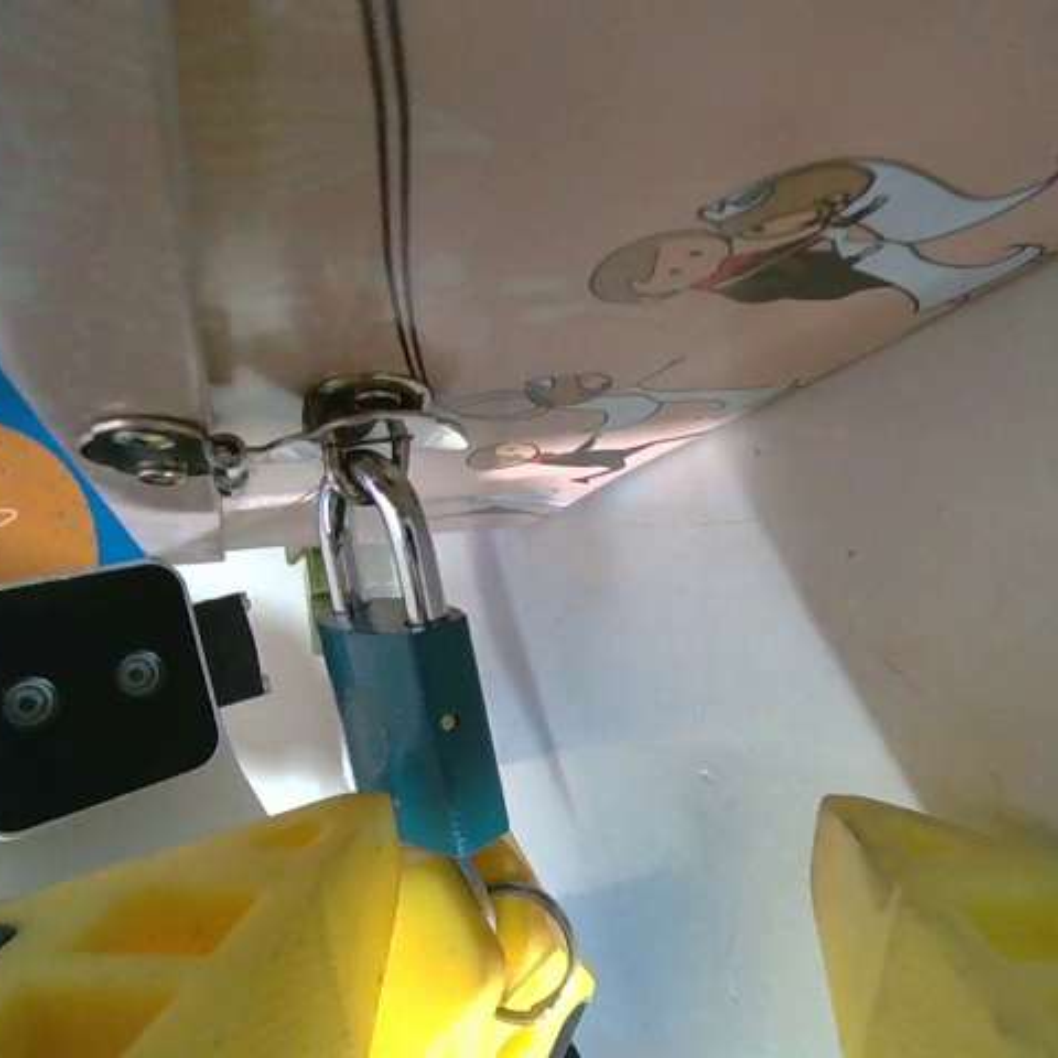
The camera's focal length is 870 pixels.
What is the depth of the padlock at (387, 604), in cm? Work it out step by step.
Actual size ≈ 4.5 cm
Edge pixels: (352, 450), (445, 853)
Apparent size = √((445 − 352)² + (853 − 450)²) = 414 px
Distance = focal length × actual size ÷ apparent size = 870 × 4.5 ÷ 414 = 9.5 cm
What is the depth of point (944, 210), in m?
0.062
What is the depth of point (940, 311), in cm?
8.7
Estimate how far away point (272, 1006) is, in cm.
6.3
